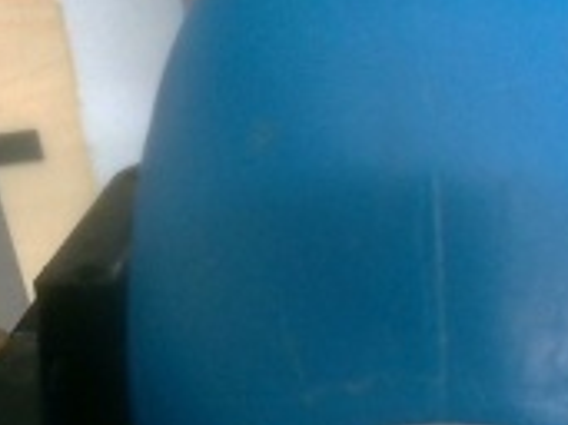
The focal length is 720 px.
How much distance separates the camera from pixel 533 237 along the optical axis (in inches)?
2.49

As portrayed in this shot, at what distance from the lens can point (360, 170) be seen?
66mm

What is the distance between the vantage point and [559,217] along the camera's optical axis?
64 mm

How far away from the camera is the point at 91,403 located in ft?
0.262

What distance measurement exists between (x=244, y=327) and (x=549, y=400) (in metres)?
0.027

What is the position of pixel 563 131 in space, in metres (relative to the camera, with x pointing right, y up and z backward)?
(0.026, 0.008, -0.066)

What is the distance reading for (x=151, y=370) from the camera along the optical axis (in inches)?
2.83

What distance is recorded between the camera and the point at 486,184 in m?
0.064

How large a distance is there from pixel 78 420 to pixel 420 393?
3.9 centimetres

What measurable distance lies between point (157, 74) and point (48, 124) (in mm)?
88

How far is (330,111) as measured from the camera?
2.67 inches

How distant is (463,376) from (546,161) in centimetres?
2.1

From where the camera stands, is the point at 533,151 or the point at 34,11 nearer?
the point at 533,151

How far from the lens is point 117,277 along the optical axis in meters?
0.077

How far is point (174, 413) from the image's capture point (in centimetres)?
6.9

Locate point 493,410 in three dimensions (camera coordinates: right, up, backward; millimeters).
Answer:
(18, -17, -61)

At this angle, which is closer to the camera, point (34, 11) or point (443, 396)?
point (443, 396)

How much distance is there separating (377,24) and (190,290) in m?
0.032

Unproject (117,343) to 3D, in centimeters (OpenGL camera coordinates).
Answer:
(-1.8, -1.4, -7.8)

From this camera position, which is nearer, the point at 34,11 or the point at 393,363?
the point at 393,363
